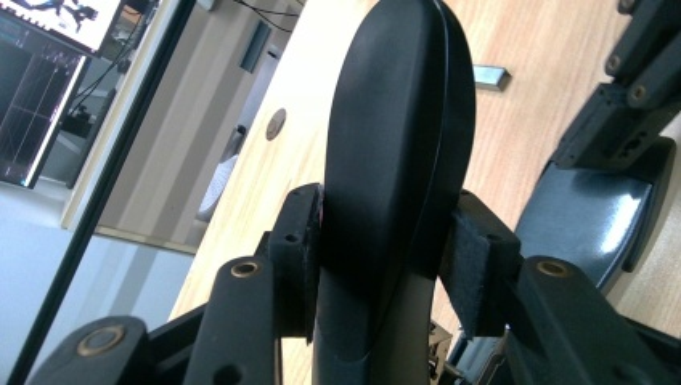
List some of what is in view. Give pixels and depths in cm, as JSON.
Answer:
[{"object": "smooth black oval plastic cover", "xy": [397, 137], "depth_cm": 6.7}, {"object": "monitor", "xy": [63, 20], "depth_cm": 141.1}]

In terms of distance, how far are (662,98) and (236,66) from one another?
5.006ft

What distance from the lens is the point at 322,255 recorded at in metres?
0.083

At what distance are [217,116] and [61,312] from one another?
35.66 inches

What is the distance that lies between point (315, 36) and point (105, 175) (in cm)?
81.5

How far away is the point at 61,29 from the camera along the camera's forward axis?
4.637 feet

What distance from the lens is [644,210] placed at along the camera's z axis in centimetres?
14.8

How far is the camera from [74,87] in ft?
4.821

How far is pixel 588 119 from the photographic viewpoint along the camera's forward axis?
0.143 meters

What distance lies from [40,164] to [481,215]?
1.870m

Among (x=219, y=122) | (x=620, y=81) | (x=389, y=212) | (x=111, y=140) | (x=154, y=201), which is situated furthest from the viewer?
(x=219, y=122)

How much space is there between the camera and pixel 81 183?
3.916 ft

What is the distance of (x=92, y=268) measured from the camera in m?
1.234

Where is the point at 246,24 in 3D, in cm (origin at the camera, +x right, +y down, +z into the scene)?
(-38.9, -68.8, 142.4)

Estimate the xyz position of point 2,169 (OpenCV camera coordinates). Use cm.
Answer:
(-133.0, -9.0, 136.0)

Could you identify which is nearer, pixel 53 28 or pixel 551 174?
pixel 551 174

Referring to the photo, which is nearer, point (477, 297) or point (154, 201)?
point (477, 297)

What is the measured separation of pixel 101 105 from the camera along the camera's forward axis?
1601 millimetres
